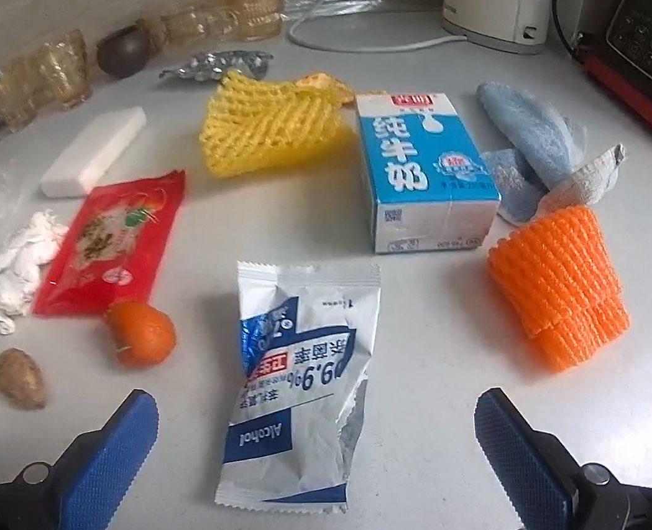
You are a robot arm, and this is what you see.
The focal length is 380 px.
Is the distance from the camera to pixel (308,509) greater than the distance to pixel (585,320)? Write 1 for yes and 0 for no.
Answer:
0
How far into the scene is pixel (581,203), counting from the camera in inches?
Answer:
7.0 inches.
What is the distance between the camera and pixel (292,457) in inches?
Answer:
5.2 inches.
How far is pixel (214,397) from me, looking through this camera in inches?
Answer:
6.5 inches.
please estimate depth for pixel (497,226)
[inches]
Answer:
8.5 inches.
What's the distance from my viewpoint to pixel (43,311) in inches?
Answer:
7.6 inches.
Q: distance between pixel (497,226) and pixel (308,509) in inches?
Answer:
7.3 inches.
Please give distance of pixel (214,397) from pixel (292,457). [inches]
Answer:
2.0 inches.
